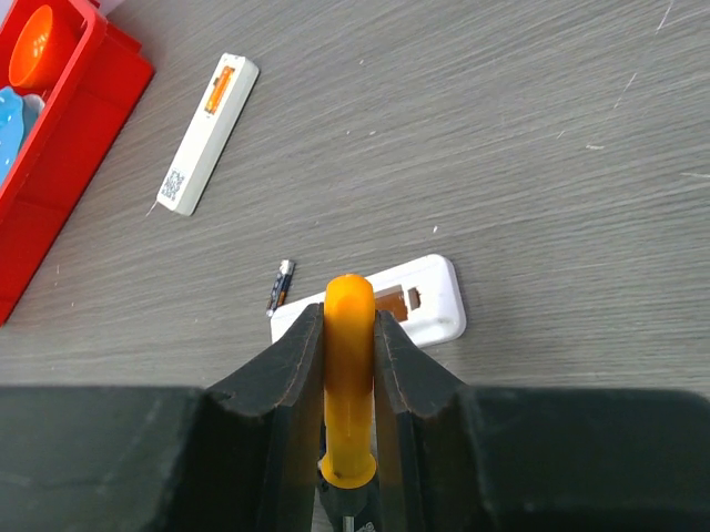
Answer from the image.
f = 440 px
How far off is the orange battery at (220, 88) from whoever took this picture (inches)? 15.1in
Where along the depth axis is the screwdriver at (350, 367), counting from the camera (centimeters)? 12.9cm
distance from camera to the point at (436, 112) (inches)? 11.1in
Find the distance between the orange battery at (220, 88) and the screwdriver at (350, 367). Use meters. 0.337m
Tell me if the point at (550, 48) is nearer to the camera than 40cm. yes
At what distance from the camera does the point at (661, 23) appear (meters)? 0.222m
